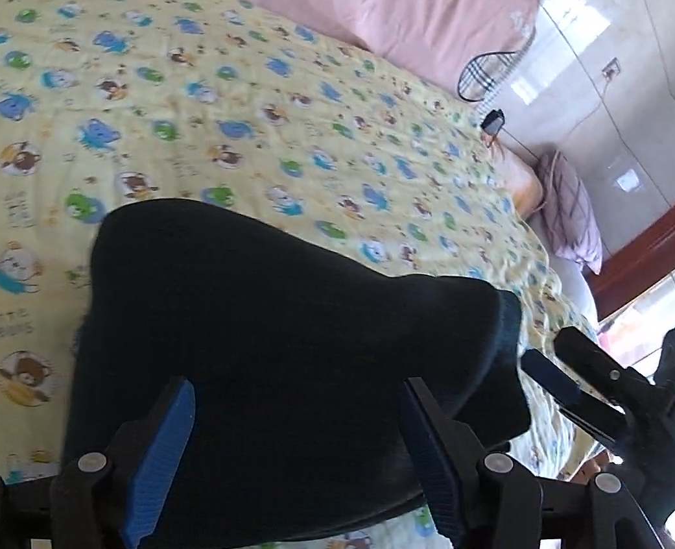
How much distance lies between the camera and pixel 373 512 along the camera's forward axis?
152 millimetres

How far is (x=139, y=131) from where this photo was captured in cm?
28.5

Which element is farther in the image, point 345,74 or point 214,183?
point 345,74

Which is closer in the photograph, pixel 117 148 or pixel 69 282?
pixel 69 282

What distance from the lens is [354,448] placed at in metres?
0.15

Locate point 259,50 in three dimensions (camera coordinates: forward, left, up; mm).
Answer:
(419, 88, 269)

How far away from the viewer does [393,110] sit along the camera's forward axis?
56.4 centimetres

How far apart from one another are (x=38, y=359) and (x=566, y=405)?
0.34m

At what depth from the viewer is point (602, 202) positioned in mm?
1538

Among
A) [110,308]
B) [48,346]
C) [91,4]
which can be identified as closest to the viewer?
[110,308]

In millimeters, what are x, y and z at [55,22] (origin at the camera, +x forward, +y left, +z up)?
(259, 267, 252)

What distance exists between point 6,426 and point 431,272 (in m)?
0.37

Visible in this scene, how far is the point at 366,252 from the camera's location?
0.34m

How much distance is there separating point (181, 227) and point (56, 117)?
19.4 centimetres

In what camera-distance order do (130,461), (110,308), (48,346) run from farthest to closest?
(48,346) → (110,308) → (130,461)

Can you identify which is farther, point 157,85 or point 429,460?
point 157,85

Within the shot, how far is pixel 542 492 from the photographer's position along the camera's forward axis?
0.07 metres

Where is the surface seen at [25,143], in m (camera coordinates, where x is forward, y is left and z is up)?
(0.205, 0.215, 0.095)

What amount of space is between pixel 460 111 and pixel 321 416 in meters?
0.77

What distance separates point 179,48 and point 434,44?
0.51 metres

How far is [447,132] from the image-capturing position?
670mm

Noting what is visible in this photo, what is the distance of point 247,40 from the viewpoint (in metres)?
0.42

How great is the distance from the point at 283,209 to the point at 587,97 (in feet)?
4.78
